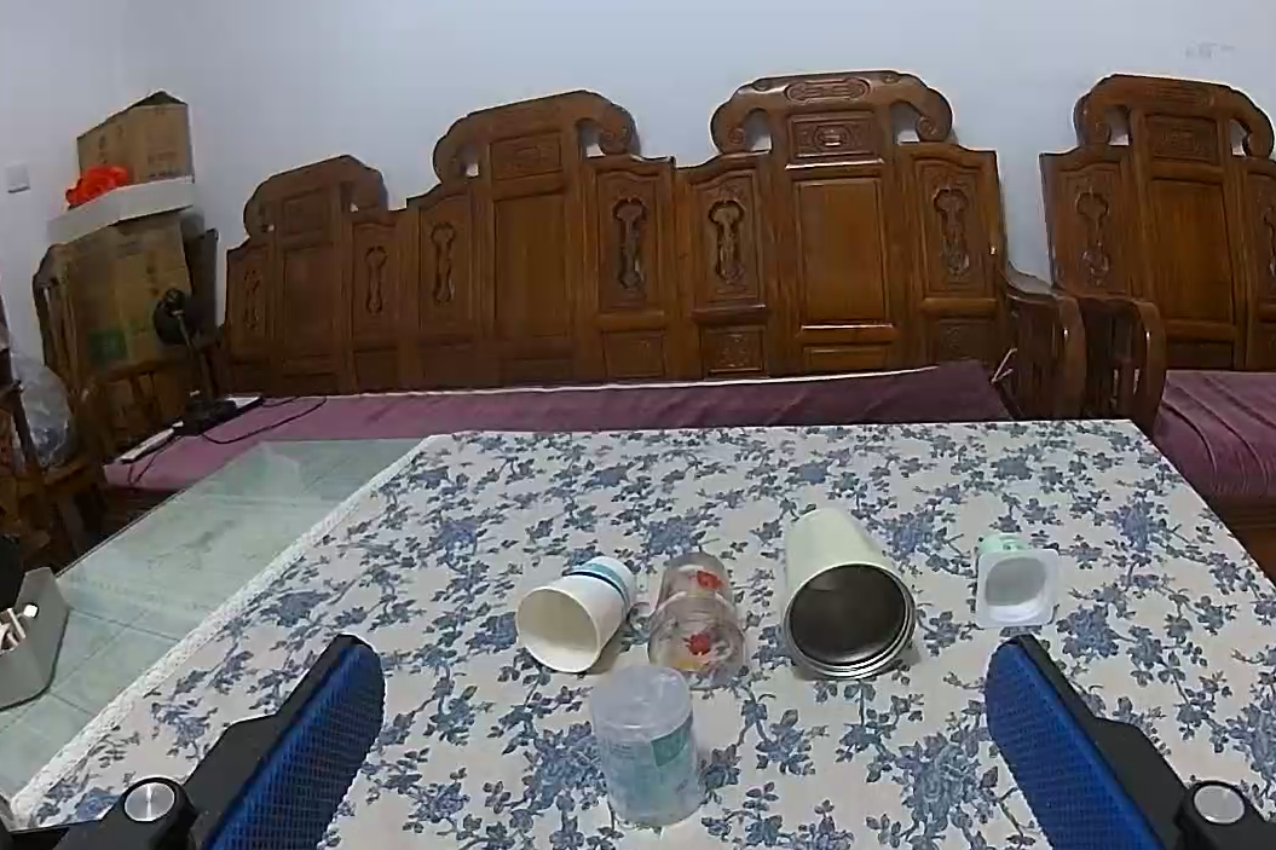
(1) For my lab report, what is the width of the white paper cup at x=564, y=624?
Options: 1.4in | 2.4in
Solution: 2.4in
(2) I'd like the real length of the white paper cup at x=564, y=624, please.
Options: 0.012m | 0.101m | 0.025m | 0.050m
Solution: 0.101m
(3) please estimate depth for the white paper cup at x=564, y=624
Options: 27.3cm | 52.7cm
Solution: 52.7cm
